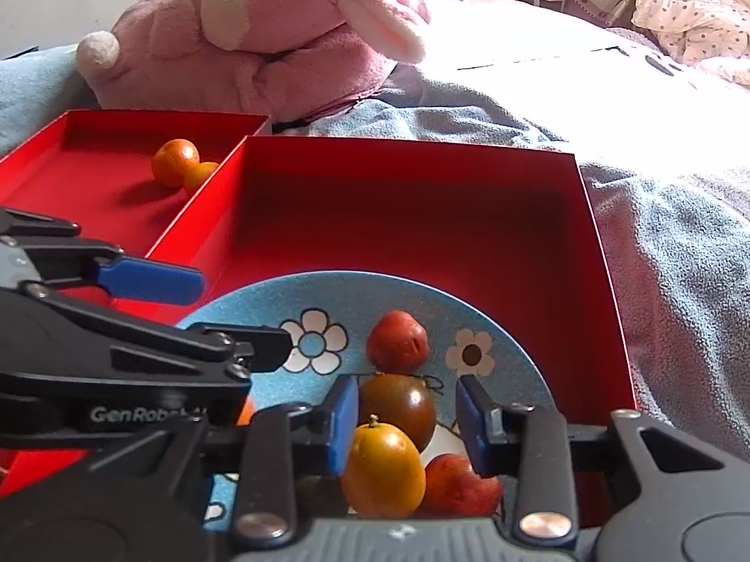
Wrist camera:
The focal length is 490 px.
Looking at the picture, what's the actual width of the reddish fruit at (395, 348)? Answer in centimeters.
~3.0 centimetres
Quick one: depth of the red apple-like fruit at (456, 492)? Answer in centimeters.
~16.0 centimetres
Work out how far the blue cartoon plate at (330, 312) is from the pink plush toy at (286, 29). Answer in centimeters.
~31.6 centimetres
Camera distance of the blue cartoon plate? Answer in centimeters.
~26.2 centimetres
